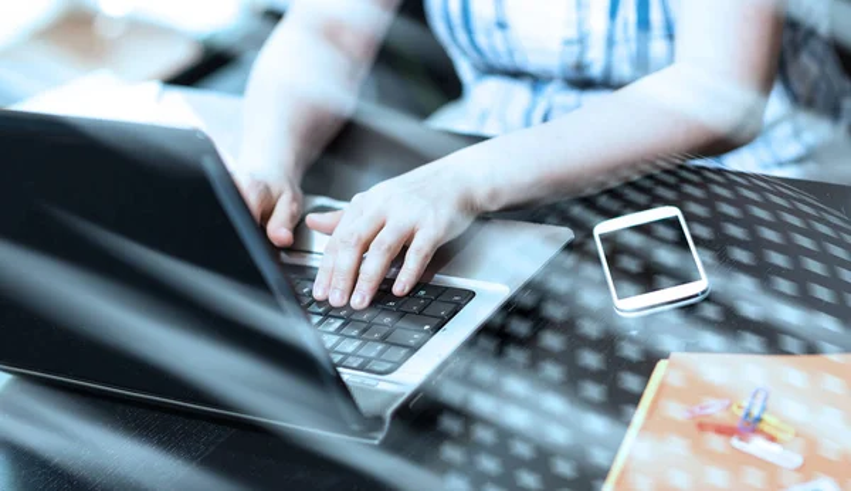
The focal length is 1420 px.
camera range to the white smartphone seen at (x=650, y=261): 1.3 m.
